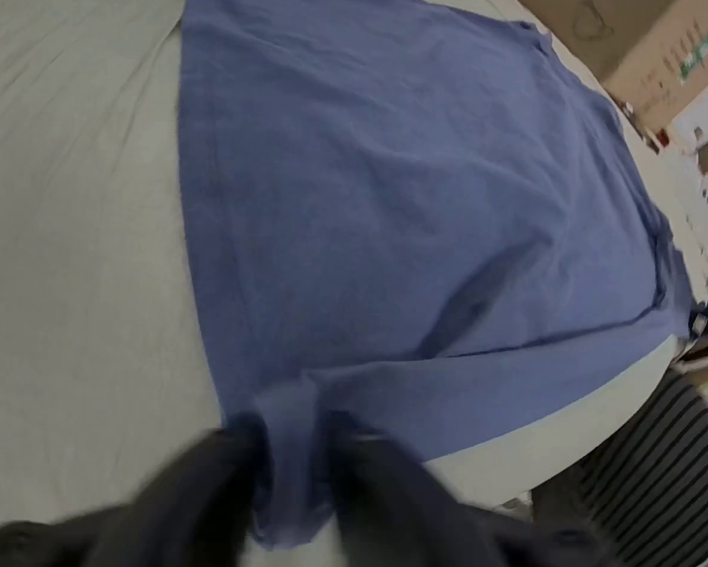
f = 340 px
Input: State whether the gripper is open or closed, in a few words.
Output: Mostly closed, pinching some fabric.
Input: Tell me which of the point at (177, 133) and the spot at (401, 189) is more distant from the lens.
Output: The spot at (401, 189)
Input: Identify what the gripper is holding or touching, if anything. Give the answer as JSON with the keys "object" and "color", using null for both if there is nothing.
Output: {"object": "cloth", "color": "blue"}
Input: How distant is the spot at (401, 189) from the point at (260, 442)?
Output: Approx. 14.9cm
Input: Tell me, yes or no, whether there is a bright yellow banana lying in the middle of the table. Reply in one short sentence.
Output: No, there is no banana on the table.
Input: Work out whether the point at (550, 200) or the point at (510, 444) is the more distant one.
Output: The point at (550, 200)
